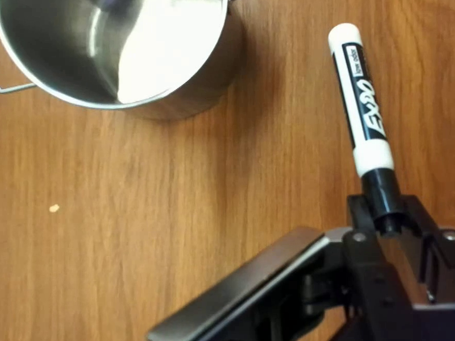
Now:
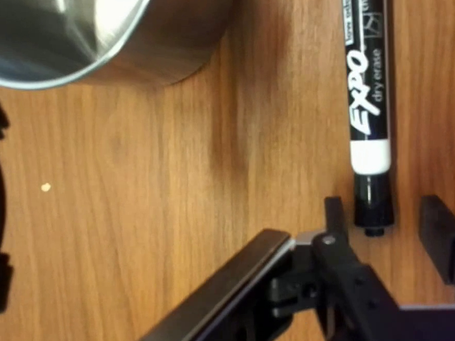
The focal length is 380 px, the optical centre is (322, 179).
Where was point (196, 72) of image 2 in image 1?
[206, 109]
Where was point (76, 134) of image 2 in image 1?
[91, 160]
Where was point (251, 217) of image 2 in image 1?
[249, 226]
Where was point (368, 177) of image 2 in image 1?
moved
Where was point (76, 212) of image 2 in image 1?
[83, 230]
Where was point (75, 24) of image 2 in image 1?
[103, 68]
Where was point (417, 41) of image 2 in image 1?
[376, 90]
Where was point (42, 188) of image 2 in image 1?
[50, 209]
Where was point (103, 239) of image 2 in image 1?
[109, 254]
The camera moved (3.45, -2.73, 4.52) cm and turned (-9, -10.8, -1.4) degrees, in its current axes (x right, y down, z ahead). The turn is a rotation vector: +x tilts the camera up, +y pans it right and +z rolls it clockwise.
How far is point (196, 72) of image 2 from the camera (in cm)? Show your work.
Same point in image 1: (206, 109)
Lens distortion: small
With the camera's turn undone = (206, 109) rotated by (9, 10.8, 1.4) degrees = (280, 47)
Parallax in x = 280 - 196 = 84 px
Pixels from centre = 280 - 322 = -42 px
Depth = (focal length * move right - pixels from centre * move ahead) / parallax = (380 * 3.45 - (-42) * 4.52) / 84 = (1311 - (-189.84)) / 84 = 1500.84 / 84 = 17.9 cm
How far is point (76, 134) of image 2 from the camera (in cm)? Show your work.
Same point in image 1: (91, 160)
Lens distortion: small
With the camera's turn undone = (91, 160) rotated by (9, 10.8, 1.4) degrees = (178, 99)
Parallax in x = 178 - 76 = 102 px
Pixels from centre = 178 - 322 = -144 px
Depth = (focal length * move right - pixels from centre * move ahead) / parallax = (380 * 3.45 - (-144) * 4.52) / 102 = (1311 - (-650.88)) / 102 = 1961.88 / 102 = 19.2 cm
